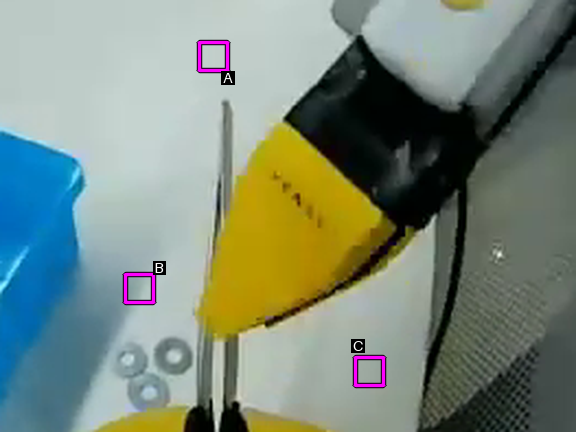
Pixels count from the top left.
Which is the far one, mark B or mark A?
Mark A.
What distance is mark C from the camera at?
~198 millimetres.
